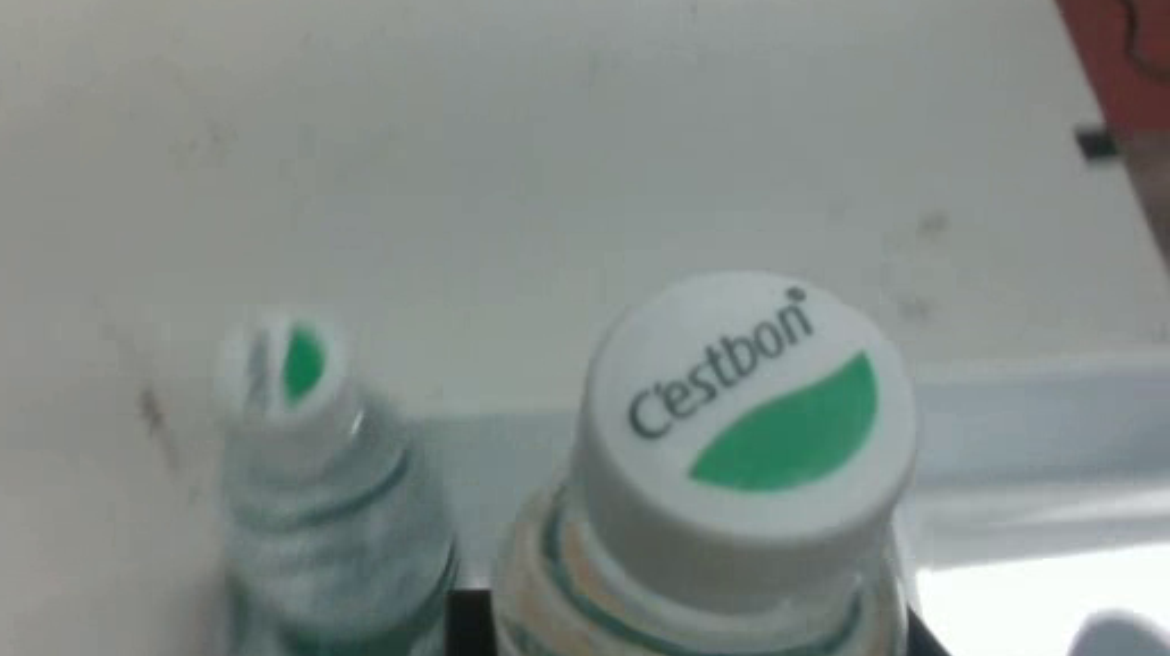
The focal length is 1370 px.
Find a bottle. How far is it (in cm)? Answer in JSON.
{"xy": [339, 532], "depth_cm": 32.8}
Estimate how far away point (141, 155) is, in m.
0.592
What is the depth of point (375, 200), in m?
0.565
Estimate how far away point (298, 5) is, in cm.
62.6
